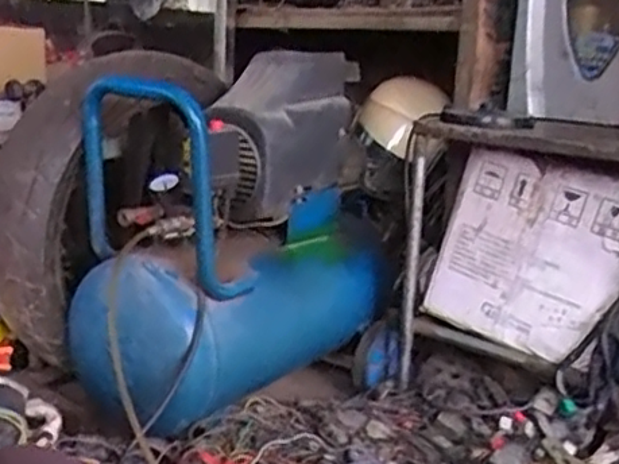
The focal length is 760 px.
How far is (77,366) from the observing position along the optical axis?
46.29 inches

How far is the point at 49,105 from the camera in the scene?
117.0cm

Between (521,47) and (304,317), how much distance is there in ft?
2.388

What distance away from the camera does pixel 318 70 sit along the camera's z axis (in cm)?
133.1

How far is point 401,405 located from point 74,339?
55.1 centimetres

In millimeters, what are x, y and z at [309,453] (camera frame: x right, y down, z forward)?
(0, 320, 1098)

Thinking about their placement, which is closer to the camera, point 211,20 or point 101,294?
point 101,294

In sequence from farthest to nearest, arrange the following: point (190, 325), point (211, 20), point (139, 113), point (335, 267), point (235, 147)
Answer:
1. point (211, 20)
2. point (139, 113)
3. point (335, 267)
4. point (235, 147)
5. point (190, 325)

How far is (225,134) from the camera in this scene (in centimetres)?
119.2

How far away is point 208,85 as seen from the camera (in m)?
1.377

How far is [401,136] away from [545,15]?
432 mm

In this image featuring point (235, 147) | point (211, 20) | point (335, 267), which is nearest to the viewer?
point (235, 147)

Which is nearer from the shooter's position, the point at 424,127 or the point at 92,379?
the point at 92,379

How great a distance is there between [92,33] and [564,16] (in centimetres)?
91.3

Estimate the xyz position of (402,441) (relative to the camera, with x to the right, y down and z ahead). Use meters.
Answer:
(0.144, 0.325, 1.179)

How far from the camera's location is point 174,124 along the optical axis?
1.520 m

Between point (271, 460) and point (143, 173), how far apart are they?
683 millimetres

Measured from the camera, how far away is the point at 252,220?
125.3 centimetres

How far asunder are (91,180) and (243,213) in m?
0.247

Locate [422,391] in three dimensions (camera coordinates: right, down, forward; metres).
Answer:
(0.199, 0.281, 1.338)

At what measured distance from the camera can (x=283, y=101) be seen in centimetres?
124.9

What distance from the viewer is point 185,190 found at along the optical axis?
1.185 metres
